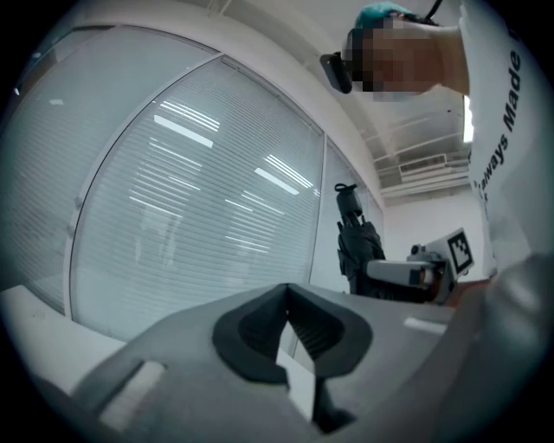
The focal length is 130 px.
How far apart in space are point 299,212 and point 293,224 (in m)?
0.111

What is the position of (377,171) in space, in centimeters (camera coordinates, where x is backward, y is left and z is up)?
(-270.8, -251.1, 124.3)

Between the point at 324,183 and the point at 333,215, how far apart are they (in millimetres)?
337

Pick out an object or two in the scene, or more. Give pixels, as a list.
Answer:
- umbrella [351,233]

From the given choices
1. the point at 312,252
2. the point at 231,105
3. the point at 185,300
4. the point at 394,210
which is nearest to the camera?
the point at 185,300

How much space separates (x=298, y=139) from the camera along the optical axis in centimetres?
106.9

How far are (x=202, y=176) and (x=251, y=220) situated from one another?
0.360 meters

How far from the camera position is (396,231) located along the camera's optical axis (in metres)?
2.491

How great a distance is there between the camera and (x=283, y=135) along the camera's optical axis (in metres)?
0.965

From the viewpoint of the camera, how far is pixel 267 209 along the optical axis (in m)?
0.829

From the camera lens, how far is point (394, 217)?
260.2cm

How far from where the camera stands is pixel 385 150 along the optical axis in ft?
7.399

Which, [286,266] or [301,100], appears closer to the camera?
[286,266]

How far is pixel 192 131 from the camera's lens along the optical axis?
0.555 m

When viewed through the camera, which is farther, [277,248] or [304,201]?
[304,201]

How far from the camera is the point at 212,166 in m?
0.632

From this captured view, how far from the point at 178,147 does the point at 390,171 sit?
396.0 centimetres

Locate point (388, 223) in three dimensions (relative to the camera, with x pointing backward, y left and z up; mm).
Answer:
(-2677, -2729, -67)
